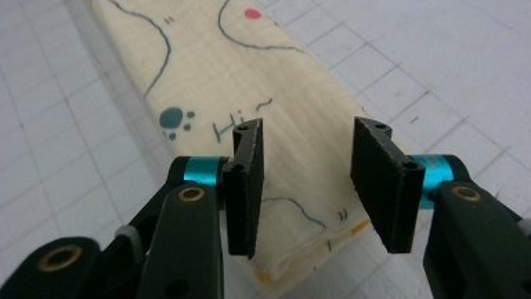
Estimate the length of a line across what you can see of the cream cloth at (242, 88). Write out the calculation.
Real span ≈ 6.5 cm
Edges: (166, 135), (303, 51)
Span in pixels = √((303 − 166)² + (135 − 51)²) = 161 px
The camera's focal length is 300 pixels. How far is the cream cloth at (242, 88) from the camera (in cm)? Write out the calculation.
Distance from the camera = focal length × real span ÷ span in pixels = 300 × 6.5 ÷ 161 = 12.1 cm
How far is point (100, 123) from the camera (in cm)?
14.9
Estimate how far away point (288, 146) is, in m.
0.103
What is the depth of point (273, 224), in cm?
9.2
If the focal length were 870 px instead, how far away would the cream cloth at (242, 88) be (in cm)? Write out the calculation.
Distance from the camera = focal length × real span ÷ span in pixels = 870 × 6.5 ÷ 161 = 35.1 cm
